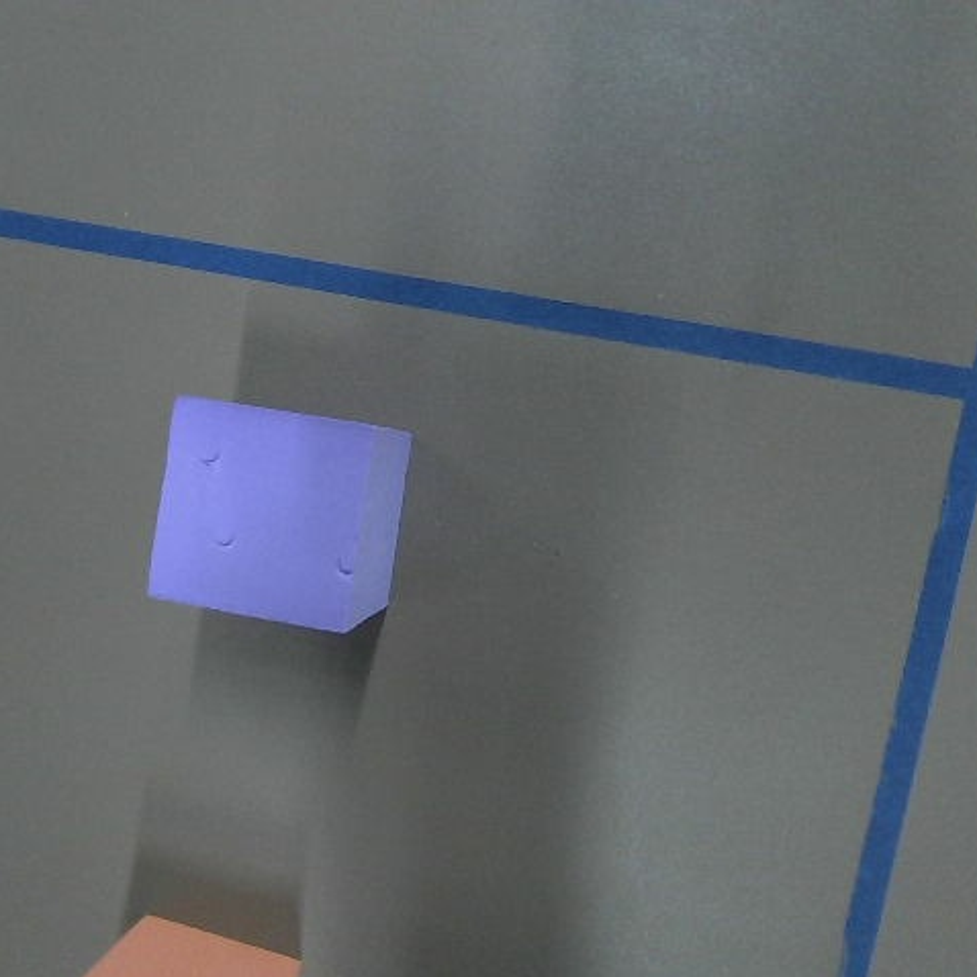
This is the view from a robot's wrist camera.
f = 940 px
Judging by the image, how wide do you think the purple block is? Measure in cm. Use a full sentence.
Answer: The physical width of the purple block comes out to 7.8 cm.
Checking: how far is the purple block from my camera right now? Measure in cm. Use a full sentence.
Answer: The camera is separated from the purple block by 27.3 cm.
